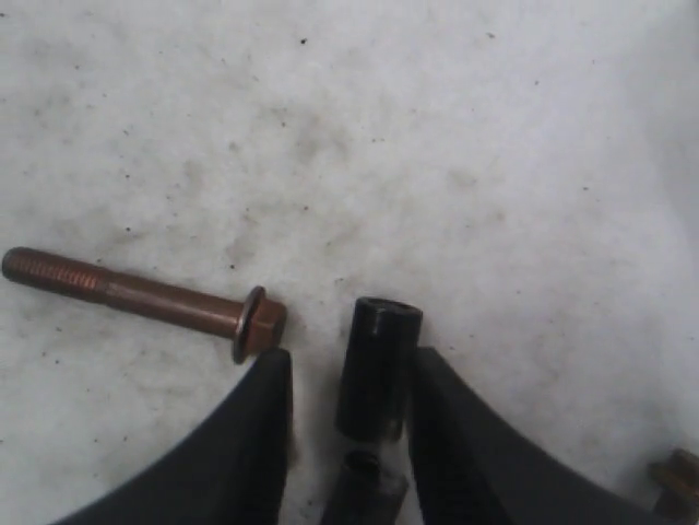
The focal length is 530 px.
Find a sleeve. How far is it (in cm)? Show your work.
Pixel: (379, 357)
Edge pixels: (363, 442), (390, 301)
Size in pixels = √((390 - 363)² + (442 - 301)²) = 144 px
Actual size ≈ 3.5 cm
Depth = focal length · actual size / size in pixels = 530 · 3.5 / 144 = 12.9 cm
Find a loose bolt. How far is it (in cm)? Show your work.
Pixel: (141, 301)
Edge pixels: (40, 289), (283, 330)
Size in pixels = √((283 - 40)² + (330 - 289)²) = 246 px
Actual size ≈ 6.5 cm
Depth = focal length · actual size / size in pixels = 530 · 6.5 / 246 = 14.0 cm
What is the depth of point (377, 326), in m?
0.133
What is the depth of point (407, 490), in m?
0.139
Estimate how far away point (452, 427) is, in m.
0.084
